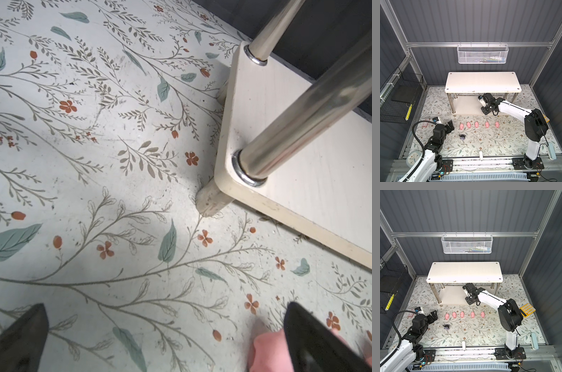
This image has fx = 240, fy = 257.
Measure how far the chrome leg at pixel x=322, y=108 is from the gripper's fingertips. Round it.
5 inches
